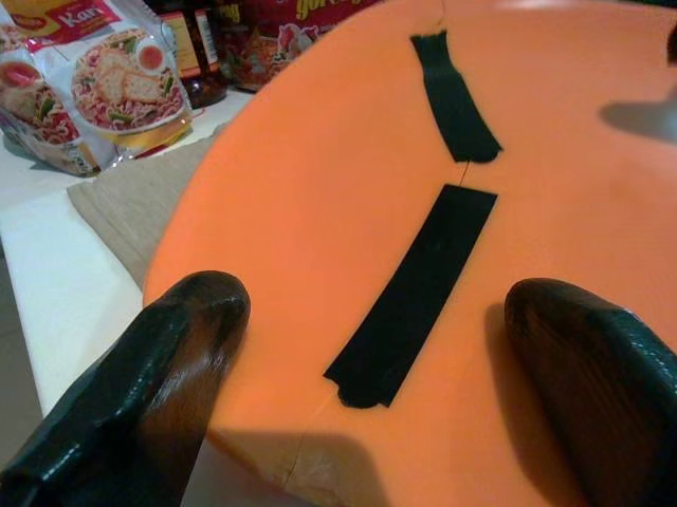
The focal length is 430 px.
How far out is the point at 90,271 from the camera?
179 mm

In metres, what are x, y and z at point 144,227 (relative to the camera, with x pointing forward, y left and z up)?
(0.200, 0.093, 0.013)

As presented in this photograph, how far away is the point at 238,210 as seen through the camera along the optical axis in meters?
0.133

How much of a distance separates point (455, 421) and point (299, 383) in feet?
0.113

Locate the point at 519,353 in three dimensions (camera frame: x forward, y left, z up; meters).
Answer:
(0.093, -0.039, -0.022)

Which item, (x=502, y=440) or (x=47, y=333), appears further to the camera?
(x=47, y=333)

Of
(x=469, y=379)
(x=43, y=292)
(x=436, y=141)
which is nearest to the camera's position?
(x=469, y=379)

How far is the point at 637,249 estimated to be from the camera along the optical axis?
0.372 feet

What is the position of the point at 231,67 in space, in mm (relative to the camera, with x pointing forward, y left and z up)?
(372, 97, 164)

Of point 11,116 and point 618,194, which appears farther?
point 11,116

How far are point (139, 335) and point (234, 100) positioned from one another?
33.3 cm

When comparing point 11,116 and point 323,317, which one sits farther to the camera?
point 11,116

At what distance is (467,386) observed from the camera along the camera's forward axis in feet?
0.310

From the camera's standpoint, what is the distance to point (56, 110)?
0.237 m

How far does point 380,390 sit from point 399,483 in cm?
2.0

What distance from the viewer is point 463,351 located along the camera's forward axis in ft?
0.329

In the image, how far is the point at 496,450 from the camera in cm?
8.3

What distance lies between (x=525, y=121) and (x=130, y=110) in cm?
22.8

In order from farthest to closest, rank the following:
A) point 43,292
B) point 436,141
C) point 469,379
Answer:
point 43,292 → point 436,141 → point 469,379

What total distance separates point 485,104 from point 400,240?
70 mm

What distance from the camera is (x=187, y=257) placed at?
4.79 inches

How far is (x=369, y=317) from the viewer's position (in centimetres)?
10.9
